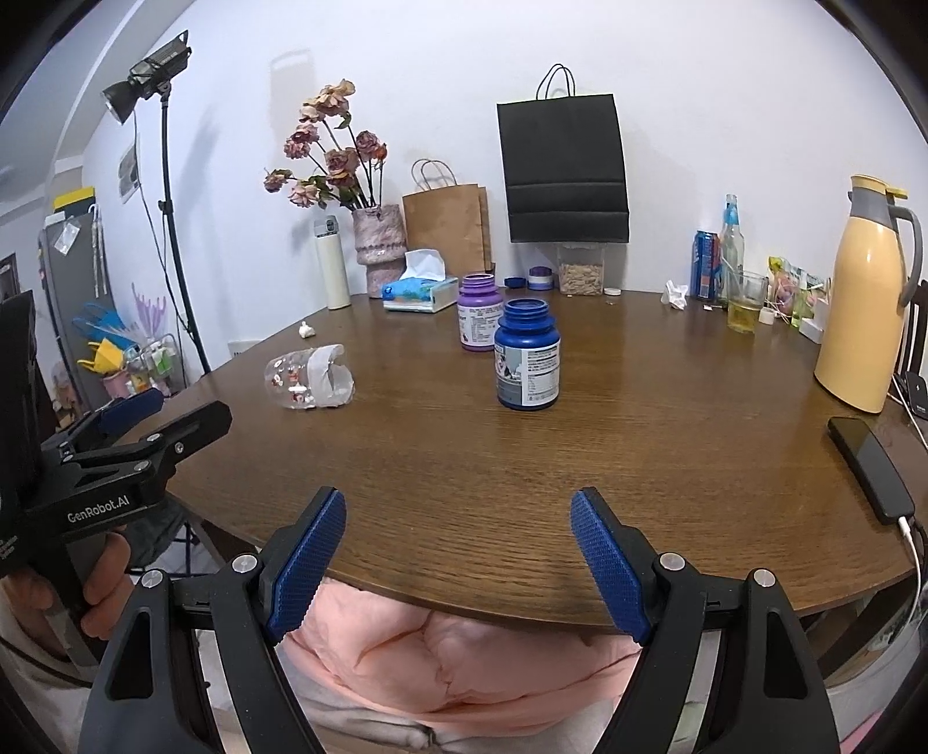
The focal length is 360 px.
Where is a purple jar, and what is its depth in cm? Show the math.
Location: (478, 297)
Edges: (480, 272), (480, 351)
Apparent size = 351 − 272 = 79 px
Actual size ≈ 10.4 cm
Distance from the camera = focal length × actual size ÷ apparent size = 360 × 10.4 ÷ 79 = 47.4 cm
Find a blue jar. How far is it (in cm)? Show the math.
Location: (526, 336)
Edges: (495, 354), (559, 354)
Apparent size = 559 − 495 = 64 px
Actual size ≈ 5.8 cm
Distance from the camera = focal length × actual size ÷ apparent size = 360 × 5.8 ÷ 64 = 32.6 cm
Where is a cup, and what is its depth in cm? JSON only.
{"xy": [746, 289], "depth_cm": 46.6}
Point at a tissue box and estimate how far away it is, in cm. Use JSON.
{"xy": [413, 294], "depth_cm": 67.5}
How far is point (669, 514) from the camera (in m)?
0.202
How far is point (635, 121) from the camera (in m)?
0.553
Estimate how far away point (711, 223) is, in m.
0.608
